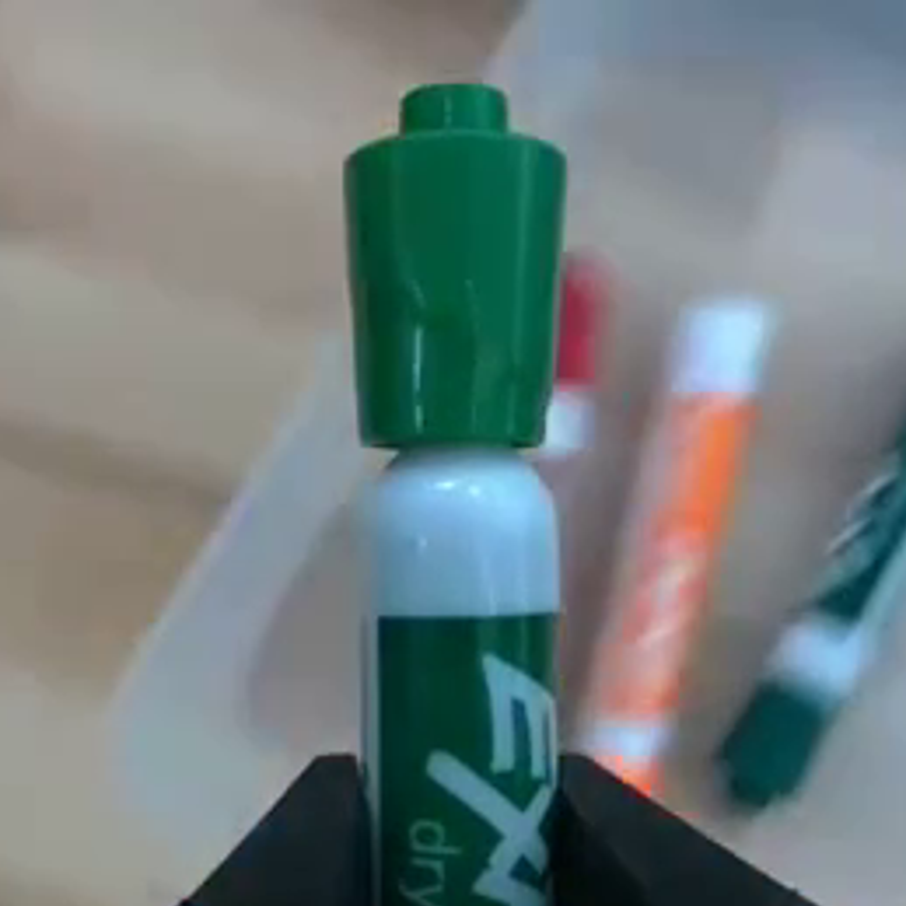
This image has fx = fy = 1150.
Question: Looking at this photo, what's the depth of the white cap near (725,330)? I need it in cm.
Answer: Roughly 22.7 centimeters.

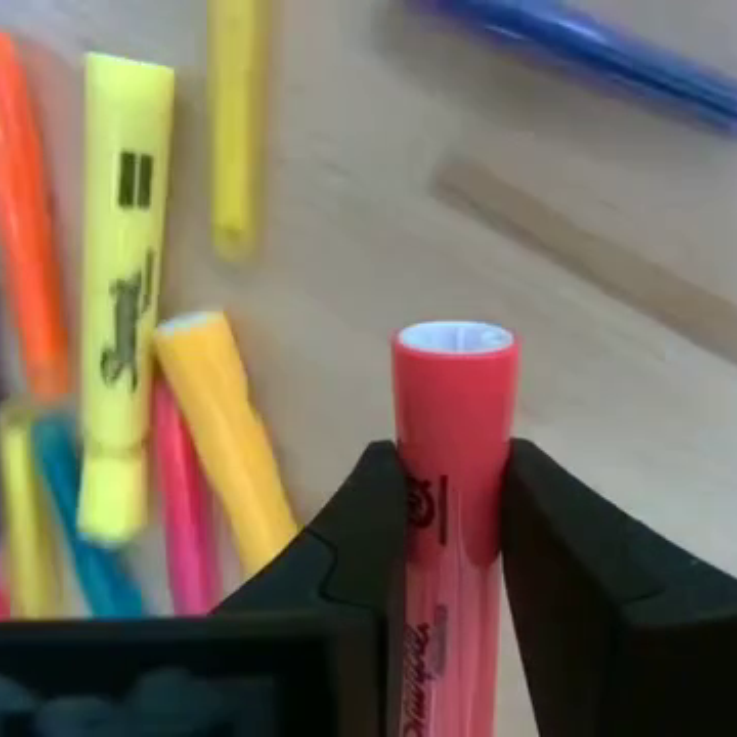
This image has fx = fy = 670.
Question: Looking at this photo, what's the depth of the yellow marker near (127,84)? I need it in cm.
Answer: Roughly 13.8 centimeters.

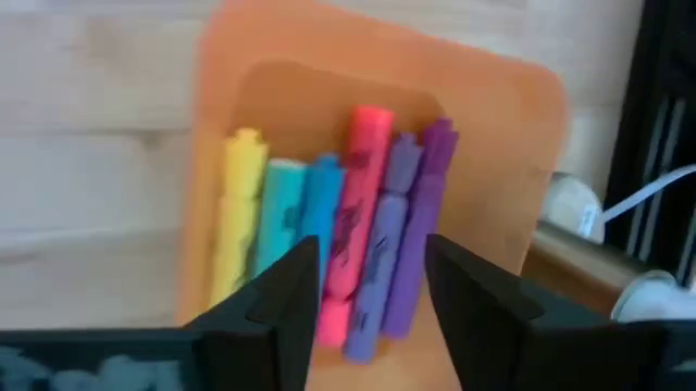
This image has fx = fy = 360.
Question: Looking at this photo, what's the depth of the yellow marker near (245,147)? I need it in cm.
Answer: Roughly 15.1 centimeters.

